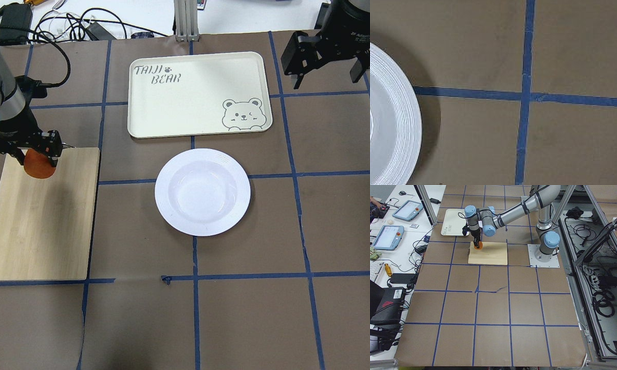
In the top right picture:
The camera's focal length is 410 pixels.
The point at 453,85 lies at roughly forty-nine centimetres from the camera.
The distance from the camera to the point at 516,38 is forty-eight centimetres.
From where the picture was taken, the point at 527,70 is about forty-nine centimetres away.
From where the picture was taken, the point at 559,106 is about forty-nine centimetres away.
From where the picture was taken, the point at 467,49 is about forty-eight centimetres away.
The camera depth at the point at 437,77 is forty-nine centimetres.
